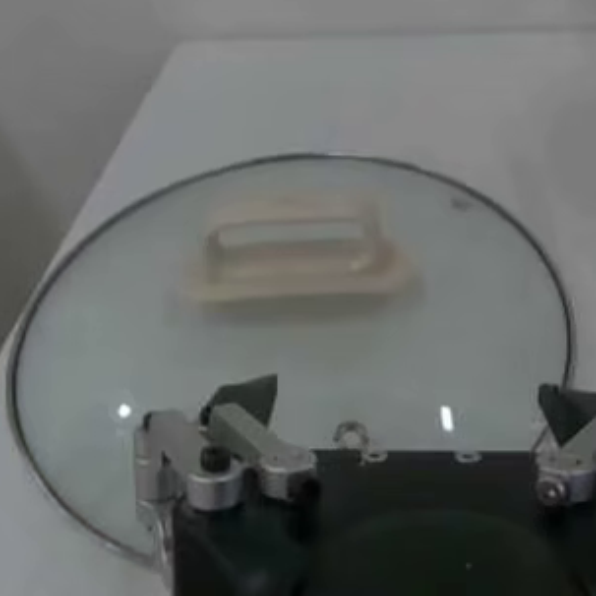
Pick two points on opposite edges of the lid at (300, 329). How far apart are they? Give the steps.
Actual span ≈ 28.0 cm
Endpoints: (10, 413), (545, 259)
Span in the image = sqrt((545 - 10)^2 + (413 - 259)^2) = 557 px
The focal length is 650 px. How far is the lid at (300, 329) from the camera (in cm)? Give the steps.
Distance from the camera = focal length * actual span / span in the image = 650 * 28.0 / 557 = 32.7 cm
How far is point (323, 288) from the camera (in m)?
0.31
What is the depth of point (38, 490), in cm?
26.5
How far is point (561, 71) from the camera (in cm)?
56.0
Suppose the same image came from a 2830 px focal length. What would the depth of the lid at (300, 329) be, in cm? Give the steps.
Distance from the camera = focal length * actual span / span in the image = 2830 * 28.0 / 557 = 142.3 cm
